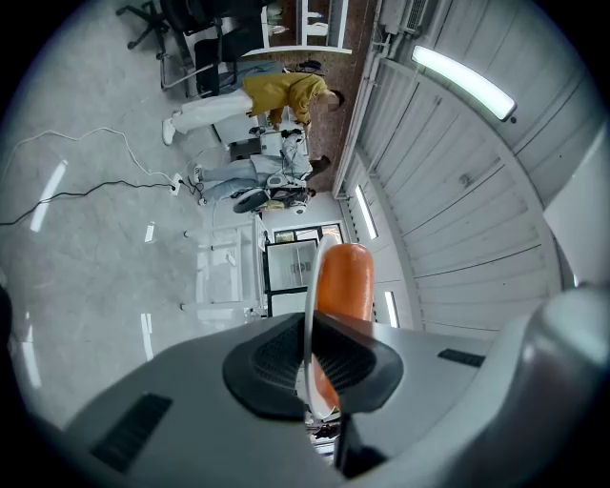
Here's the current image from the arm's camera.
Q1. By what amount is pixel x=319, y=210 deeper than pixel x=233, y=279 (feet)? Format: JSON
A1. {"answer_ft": 8.6}

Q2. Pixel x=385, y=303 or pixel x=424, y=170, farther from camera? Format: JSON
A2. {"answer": "pixel x=385, y=303"}

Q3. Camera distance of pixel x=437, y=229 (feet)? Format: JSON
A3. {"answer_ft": 4.9}

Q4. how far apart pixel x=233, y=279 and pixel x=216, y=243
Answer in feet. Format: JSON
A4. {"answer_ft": 2.0}

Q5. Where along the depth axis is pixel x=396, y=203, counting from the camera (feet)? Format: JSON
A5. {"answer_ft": 7.5}

